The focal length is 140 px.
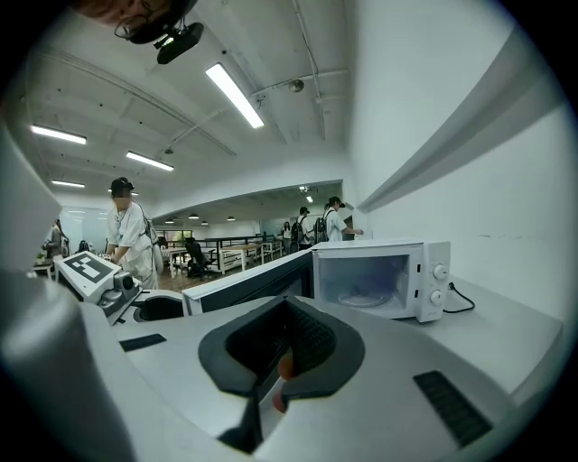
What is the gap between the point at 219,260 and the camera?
3480mm

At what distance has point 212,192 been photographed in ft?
11.705

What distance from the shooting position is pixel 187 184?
390.3cm

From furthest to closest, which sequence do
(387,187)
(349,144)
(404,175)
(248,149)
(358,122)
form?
(248,149) > (349,144) > (358,122) > (387,187) > (404,175)

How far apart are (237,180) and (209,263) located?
2200mm

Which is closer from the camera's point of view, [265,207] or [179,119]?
[179,119]

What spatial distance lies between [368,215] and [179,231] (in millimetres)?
6533

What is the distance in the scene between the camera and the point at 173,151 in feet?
9.128

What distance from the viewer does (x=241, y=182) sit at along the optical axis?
10.767 feet

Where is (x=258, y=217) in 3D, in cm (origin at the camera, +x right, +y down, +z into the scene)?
(-101.9, -39.4, 472.6)

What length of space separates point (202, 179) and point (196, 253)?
2.336 meters

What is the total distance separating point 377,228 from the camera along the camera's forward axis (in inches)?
71.79

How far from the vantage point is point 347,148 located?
2413 mm

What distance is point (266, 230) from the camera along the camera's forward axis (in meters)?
4.945

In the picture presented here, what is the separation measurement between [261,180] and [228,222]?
2651 millimetres

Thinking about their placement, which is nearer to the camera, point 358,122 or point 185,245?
point 358,122

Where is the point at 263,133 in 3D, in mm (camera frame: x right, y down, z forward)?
(-546, -2106, 2677)
